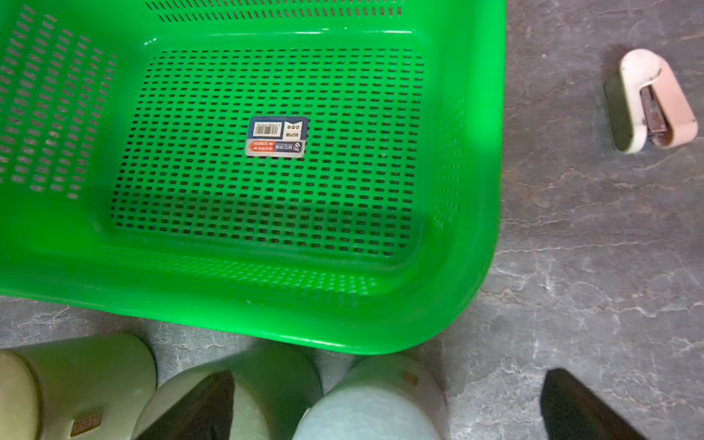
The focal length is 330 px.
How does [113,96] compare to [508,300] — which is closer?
[508,300]

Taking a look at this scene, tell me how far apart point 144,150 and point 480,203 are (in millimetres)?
317

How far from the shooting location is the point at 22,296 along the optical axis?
0.676 ft

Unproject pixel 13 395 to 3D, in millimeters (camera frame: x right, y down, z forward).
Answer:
(-191, 93, 209)

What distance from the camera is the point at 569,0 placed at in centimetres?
25.1

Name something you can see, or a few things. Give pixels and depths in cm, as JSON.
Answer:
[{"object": "sticker", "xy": [278, 135], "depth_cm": 29.2}, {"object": "green basket", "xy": [224, 283], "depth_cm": 20.3}, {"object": "pale blue canister", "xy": [371, 428], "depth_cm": 15.3}, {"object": "small stapler", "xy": [650, 99], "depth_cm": 20.5}]

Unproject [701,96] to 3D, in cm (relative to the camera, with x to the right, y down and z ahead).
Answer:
(25.9, -8.5, 21.4)

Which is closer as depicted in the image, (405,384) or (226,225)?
(405,384)

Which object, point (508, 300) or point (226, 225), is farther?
point (226, 225)

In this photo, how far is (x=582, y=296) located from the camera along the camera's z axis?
8.42 inches

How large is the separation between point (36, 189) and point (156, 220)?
91 mm

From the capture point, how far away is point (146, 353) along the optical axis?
0.290 m

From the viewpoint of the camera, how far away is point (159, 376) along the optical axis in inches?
11.32

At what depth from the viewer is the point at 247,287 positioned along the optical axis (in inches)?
7.70

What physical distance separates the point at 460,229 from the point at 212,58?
0.972 ft

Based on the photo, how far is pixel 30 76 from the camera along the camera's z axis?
0.936ft

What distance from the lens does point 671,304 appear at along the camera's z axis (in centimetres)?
20.0

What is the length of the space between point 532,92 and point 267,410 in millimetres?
277
